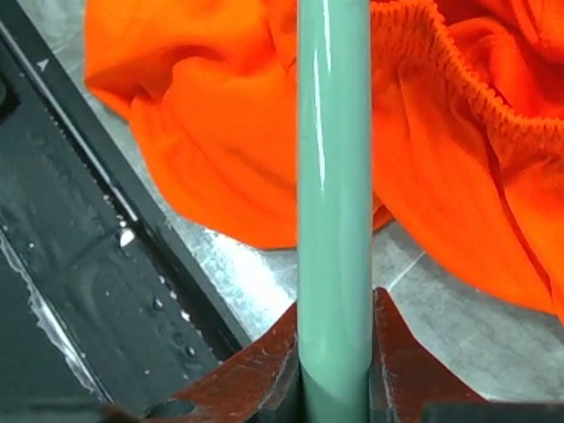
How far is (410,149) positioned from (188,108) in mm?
117

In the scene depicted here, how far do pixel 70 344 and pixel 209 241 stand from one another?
0.308 feet

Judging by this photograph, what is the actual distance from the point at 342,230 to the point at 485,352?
216mm

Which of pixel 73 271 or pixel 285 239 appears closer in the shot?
pixel 285 239

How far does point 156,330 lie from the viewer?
1.085ft

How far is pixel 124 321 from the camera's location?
0.336 m

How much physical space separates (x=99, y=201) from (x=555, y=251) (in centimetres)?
24.9

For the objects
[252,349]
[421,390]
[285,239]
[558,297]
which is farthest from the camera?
[285,239]

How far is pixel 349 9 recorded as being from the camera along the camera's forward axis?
9.5 cm

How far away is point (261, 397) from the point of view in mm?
81

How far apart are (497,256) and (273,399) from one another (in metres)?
0.204

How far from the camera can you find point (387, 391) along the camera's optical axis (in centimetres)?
8.1

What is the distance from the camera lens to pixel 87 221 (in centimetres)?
35.8

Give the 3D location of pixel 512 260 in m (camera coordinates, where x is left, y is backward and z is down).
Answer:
(-0.103, -0.256, 0.022)

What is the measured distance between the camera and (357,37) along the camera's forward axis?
0.312 feet

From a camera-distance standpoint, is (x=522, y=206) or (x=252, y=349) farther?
(x=522, y=206)

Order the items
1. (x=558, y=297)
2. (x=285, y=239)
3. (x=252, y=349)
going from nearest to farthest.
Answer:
(x=252, y=349) → (x=558, y=297) → (x=285, y=239)

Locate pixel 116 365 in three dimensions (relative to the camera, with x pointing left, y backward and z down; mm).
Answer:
(87, -331, 82)

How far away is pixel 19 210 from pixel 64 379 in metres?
0.103

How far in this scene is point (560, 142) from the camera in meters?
0.221

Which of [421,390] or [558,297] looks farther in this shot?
[558,297]

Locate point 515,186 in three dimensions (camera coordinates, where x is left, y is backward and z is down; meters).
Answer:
(-0.102, -0.252, -0.011)

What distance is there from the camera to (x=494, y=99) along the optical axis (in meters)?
0.221
